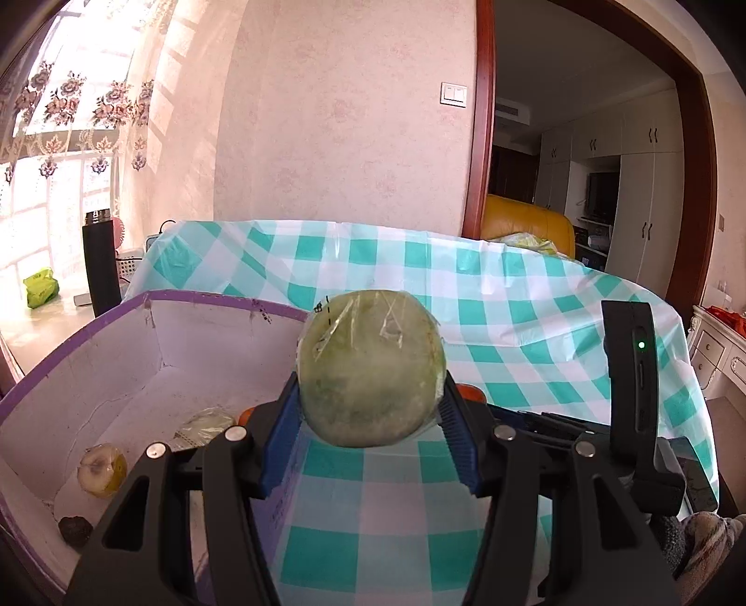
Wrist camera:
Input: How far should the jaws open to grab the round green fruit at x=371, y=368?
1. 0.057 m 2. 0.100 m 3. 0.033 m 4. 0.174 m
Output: 1. 0.057 m
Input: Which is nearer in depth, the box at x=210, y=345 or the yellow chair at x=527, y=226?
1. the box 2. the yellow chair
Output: 1. the box
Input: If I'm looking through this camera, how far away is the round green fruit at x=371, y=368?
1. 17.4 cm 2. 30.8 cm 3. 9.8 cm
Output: 3. 9.8 cm
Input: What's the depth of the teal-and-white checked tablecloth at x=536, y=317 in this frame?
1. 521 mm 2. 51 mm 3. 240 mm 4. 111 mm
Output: 1. 521 mm
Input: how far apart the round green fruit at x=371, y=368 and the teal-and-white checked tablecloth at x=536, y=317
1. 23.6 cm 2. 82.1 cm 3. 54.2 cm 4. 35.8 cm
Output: 3. 54.2 cm
